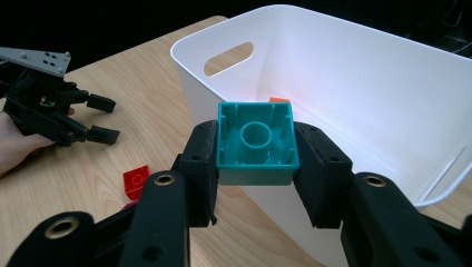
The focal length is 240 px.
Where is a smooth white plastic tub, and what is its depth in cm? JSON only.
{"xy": [374, 86], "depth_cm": 27.2}
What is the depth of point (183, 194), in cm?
6.5
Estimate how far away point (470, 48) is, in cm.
159.3
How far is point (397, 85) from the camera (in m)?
0.25
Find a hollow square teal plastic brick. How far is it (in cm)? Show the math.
Pixel: (263, 158)
Edges: (257, 102), (257, 184)
Span in pixels = 184 - 102 = 82 px
True span ~ 3.7 cm
Depth = focal length * true span / span in pixels = 240 * 3.7 / 82 = 10.8 cm
